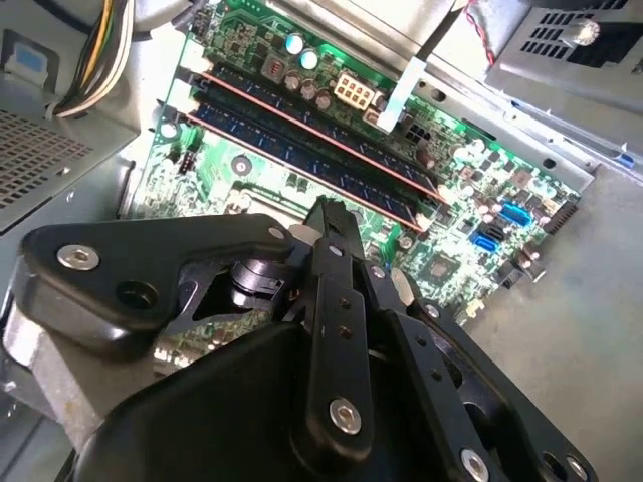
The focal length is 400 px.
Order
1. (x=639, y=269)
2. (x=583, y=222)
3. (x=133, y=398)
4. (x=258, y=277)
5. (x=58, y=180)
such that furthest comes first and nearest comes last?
(x=583, y=222), (x=639, y=269), (x=58, y=180), (x=258, y=277), (x=133, y=398)

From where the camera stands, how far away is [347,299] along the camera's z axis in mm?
94

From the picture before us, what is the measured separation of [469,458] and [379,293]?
53mm

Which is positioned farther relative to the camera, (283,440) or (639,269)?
(639,269)

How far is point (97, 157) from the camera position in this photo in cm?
18.8

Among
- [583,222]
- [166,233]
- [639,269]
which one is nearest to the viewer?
[166,233]

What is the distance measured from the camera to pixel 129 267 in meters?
0.07

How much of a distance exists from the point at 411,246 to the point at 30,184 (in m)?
0.20

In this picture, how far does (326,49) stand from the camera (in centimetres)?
20.0

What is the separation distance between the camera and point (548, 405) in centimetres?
21.4

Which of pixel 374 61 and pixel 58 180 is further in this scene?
pixel 374 61

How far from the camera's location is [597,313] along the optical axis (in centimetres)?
20.9

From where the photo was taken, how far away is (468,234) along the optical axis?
0.26 metres

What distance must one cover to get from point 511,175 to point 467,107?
4.9 centimetres

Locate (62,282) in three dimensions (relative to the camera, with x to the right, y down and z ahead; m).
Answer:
(-0.040, 0.007, 0.062)

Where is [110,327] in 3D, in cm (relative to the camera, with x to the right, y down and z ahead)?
(-3.3, 1.4, 6.2)

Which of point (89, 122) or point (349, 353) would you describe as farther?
point (89, 122)

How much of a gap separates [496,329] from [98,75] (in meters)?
0.28

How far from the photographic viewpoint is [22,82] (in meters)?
0.21

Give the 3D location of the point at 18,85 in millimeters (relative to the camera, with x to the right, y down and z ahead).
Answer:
(-160, -82, 209)

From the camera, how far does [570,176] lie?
0.803ft

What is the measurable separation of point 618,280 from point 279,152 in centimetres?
18.8

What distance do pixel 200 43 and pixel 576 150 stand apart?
0.23 metres
